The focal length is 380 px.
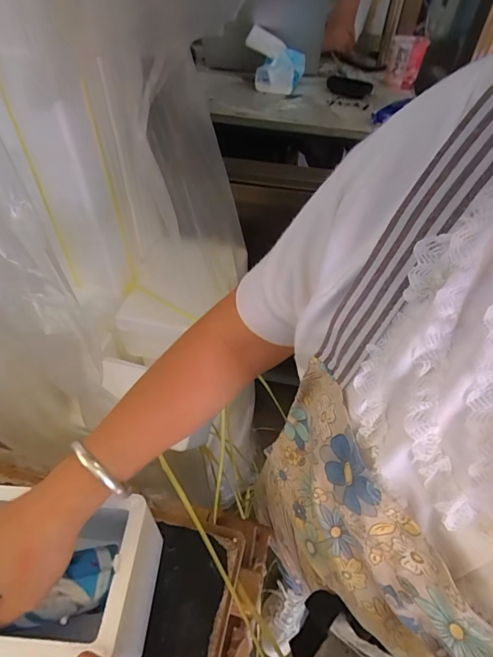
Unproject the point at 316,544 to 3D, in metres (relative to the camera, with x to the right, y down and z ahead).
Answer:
(0.060, 0.186, 0.329)

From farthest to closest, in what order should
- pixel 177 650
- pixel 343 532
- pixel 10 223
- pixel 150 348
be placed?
pixel 150 348 > pixel 177 650 > pixel 10 223 > pixel 343 532

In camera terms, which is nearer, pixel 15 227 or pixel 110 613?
pixel 110 613

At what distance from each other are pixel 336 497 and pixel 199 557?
28.7 cm

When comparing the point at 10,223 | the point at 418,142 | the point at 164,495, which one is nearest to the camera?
the point at 418,142

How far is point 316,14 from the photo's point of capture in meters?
1.00

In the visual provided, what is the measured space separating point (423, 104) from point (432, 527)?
23.6cm

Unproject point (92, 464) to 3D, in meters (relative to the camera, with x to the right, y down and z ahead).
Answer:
(-0.127, 0.112, 0.314)

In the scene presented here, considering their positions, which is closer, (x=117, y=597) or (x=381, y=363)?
(x=381, y=363)

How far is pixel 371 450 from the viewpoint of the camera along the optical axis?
222 mm

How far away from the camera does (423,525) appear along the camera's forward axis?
0.22m

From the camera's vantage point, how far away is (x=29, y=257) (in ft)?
1.21

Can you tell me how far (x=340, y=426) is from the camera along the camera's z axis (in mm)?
234

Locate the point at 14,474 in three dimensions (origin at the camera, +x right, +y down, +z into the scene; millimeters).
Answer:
(-311, 195, 512)

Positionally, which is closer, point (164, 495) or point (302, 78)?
point (164, 495)

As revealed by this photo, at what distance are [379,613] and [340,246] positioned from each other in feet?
0.87

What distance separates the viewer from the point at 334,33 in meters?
1.07

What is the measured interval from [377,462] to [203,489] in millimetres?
972

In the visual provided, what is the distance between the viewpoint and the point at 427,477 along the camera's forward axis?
0.21 meters

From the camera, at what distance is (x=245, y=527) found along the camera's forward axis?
1.946 feet

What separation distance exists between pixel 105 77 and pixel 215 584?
662mm

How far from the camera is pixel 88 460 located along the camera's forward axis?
31.5 centimetres

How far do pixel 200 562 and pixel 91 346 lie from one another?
281 millimetres
